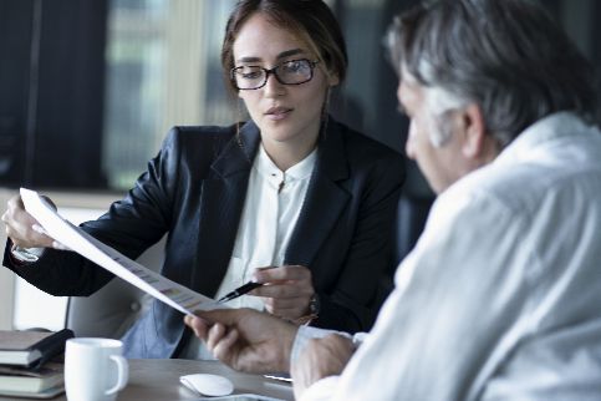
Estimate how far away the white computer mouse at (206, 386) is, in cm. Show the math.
Edge pixels: (182, 385), (233, 385)
True span: about 7.5 cm
Apparent span = 233 - 182 = 51 px
Focal length: about 1700 px
Depth = focal length * true span / apparent span = 1700 * 7.5 / 51 = 250.0 cm
